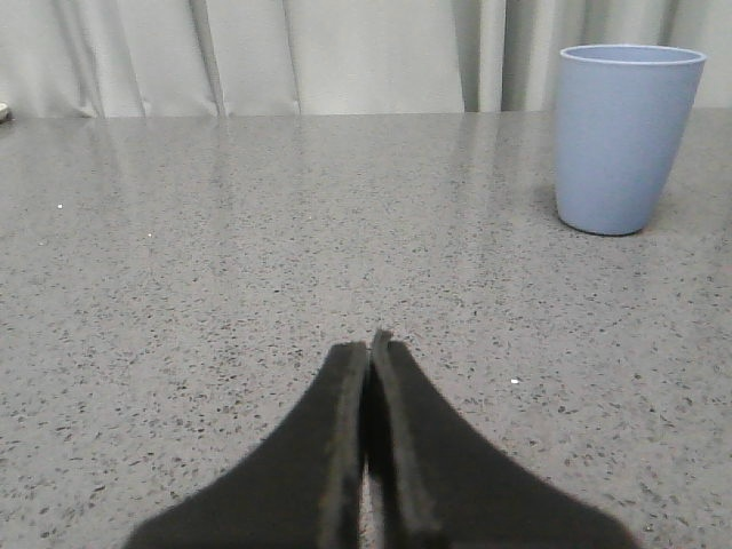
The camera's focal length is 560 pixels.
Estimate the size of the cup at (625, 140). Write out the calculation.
True size ≈ 12.0 cm
Opposite edges: (618, 234), (633, 45)
Size in pixels = √((633 − 618)² + (234 − 45)²) = 190 px
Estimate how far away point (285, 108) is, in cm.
66.2
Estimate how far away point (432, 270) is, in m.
0.315
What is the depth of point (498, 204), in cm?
40.4
